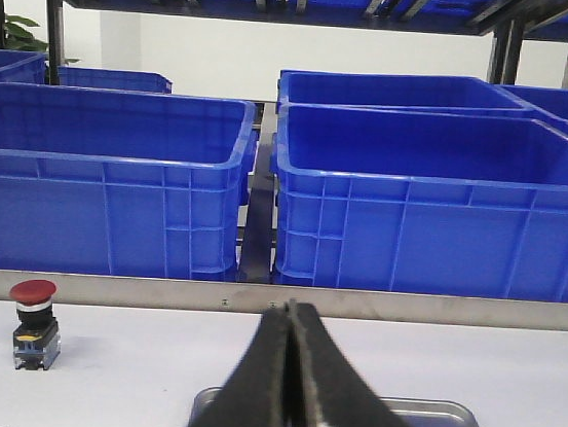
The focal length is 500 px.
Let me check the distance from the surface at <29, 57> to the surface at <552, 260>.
1.051 m
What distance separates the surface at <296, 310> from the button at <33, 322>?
0.424 m
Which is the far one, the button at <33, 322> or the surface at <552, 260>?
the surface at <552, 260>
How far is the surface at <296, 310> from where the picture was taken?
0.109 m
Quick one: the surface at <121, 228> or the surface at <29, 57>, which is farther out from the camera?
the surface at <29, 57>
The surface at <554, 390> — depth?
0.492 m
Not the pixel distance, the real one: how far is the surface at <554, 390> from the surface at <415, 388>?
0.135 m
